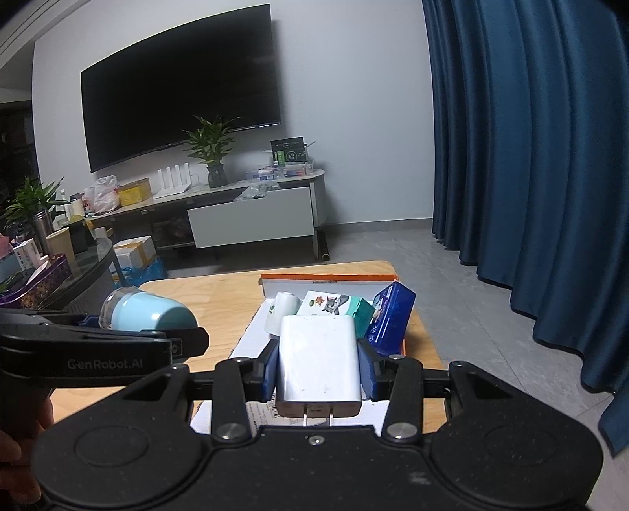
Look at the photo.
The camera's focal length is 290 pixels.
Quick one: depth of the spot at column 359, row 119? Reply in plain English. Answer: From where the picture was taken, the spot at column 359, row 119 is about 1.52 m away.
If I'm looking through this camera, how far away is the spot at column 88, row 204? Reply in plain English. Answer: The distance from the camera to the spot at column 88, row 204 is 1.34 m.
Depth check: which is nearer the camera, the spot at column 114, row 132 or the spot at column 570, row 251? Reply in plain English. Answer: The spot at column 114, row 132 and the spot at column 570, row 251 differ in depth, and the closer of them is the spot at column 570, row 251.
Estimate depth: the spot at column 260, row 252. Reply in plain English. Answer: The spot at column 260, row 252 appears at a camera distance of 1.71 m.
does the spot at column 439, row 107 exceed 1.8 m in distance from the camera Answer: no
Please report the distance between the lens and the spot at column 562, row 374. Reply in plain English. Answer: From the viewpoint of this photo, the spot at column 562, row 374 is 0.66 m away.
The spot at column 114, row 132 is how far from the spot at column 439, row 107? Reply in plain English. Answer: The distance from the spot at column 439, row 107 to the spot at column 114, row 132 is 1.99 m.
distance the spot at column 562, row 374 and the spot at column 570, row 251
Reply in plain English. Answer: The distance separating the spot at column 562, row 374 and the spot at column 570, row 251 is roughly 0.39 m.
